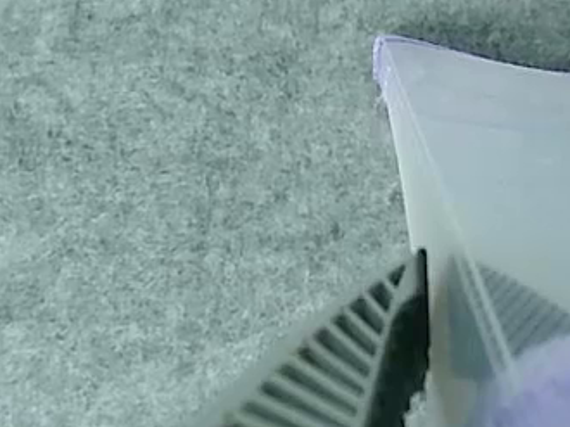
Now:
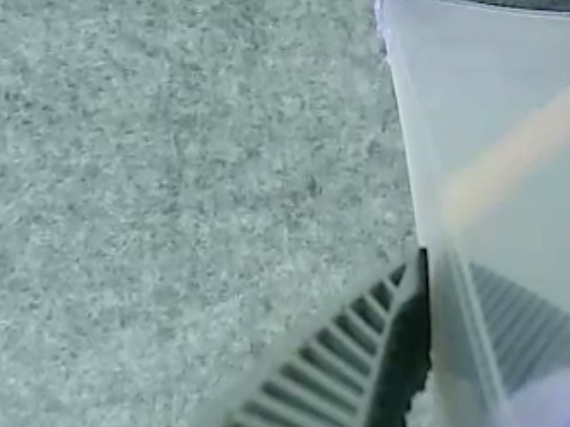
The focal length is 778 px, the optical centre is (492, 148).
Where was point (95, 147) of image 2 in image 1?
[130, 185]
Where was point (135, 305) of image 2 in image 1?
[158, 339]
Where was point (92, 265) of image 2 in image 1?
[119, 298]
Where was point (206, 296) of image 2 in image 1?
[227, 333]
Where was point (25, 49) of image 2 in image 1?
[70, 89]
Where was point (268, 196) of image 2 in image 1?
[292, 238]
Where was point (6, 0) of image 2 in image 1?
[55, 43]
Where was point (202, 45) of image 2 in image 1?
[238, 92]
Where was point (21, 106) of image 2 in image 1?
[62, 143]
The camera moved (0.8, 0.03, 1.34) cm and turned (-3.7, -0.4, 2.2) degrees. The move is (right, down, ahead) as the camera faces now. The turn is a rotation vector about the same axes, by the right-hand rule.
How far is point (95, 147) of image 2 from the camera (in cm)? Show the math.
Same point in image 1: (130, 185)
Lens distortion: small
Without the rotation = (130, 185) rotated by (3.7, 0.4, -2.2) degrees = (138, 148)
Disparity in x = 138 − 95 = 43 px
Pixels from centre = 138 − 492 = -354 px
Depth = (focal length × move right − pixels from centre × move ahead) ÷ disparity = (778 × 0.8 − (-354) × 1.34) ÷ 43 = (622.4 − (-474.36)) ÷ 43 = 1096.76 ÷ 43 = 25.5 cm
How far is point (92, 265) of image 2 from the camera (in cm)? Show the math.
Same point in image 1: (119, 298)
Lens distortion: small
Without the rotation = (119, 298) rotated by (3.7, 0.4, -2.2) degrees = (135, 260)
Disparity in x = 135 − 92 = 43 px
Pixels from centre = 135 − 492 = -357 px
Depth = (focal length × move right − pixels from centre × move ahead) ÷ disparity = (778 × 0.8 − (-357) × 1.34) ÷ 43 = (622.4 − (-478.38)) ÷ 43 = 1100.78 ÷ 43 = 25.6 cm
